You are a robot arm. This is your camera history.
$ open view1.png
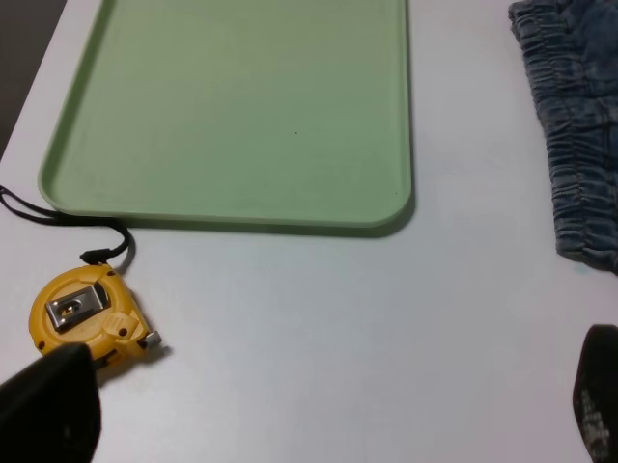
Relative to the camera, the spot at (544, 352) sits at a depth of 14.2 in.
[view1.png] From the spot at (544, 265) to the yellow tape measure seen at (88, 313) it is 11.5 in.
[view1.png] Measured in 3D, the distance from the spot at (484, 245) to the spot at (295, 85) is 8.0 in.
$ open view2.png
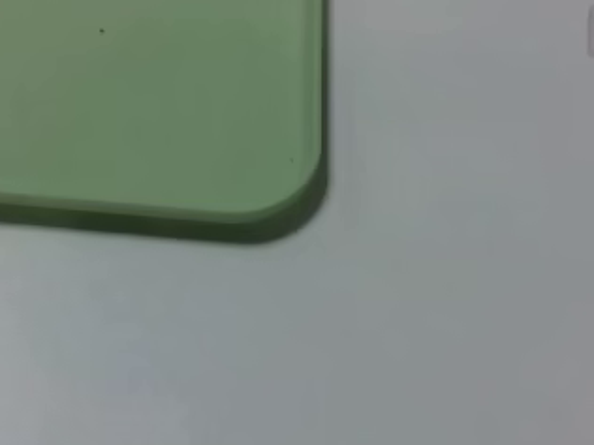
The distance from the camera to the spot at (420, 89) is 18.2 in.
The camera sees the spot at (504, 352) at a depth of 15.8 in.
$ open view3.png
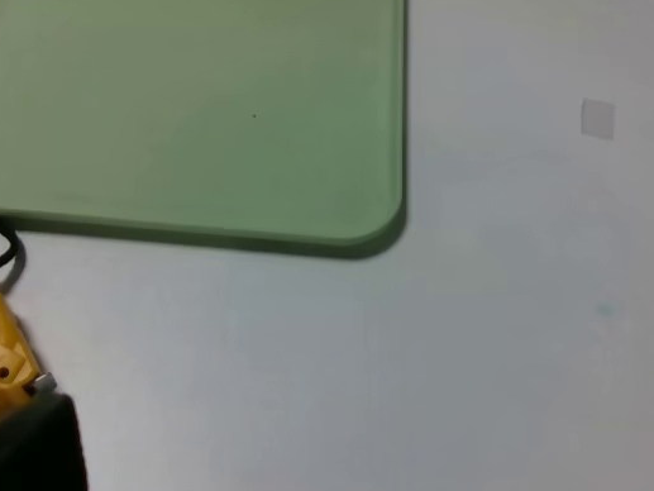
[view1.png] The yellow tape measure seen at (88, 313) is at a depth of 13.9 in.
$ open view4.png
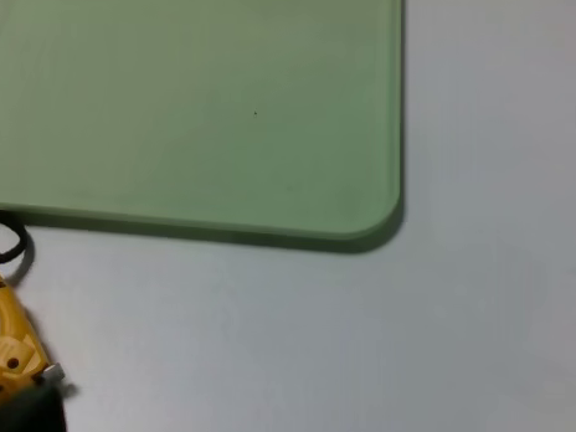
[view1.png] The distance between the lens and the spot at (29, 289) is 15.2 in.
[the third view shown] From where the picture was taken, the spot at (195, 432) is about 13.8 in away.
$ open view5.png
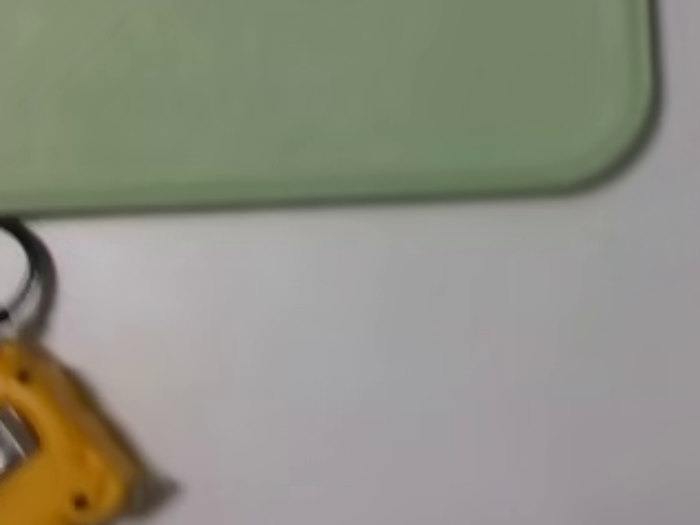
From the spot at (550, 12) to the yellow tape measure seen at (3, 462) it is 8.4 in.
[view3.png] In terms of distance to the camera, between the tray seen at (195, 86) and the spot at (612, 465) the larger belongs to the tray seen at (195, 86).
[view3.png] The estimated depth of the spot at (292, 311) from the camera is 15.4 in.
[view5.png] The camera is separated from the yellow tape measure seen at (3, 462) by 15.7 in.
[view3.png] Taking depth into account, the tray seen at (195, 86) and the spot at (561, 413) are 11.0 in apart.
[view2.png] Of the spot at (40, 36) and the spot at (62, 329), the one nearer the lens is the spot at (62, 329).
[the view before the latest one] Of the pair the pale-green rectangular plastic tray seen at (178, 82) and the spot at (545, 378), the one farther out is the pale-green rectangular plastic tray seen at (178, 82).
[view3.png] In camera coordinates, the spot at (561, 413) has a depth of 14.6 in.
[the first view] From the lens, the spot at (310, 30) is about 20.6 in away.
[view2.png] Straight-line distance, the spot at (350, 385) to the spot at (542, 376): 2.7 in.
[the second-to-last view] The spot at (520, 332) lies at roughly 15.2 in from the camera.
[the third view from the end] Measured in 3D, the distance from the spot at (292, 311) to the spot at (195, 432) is 3.0 in.
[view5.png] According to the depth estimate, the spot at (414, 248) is 16.4 in from the camera.
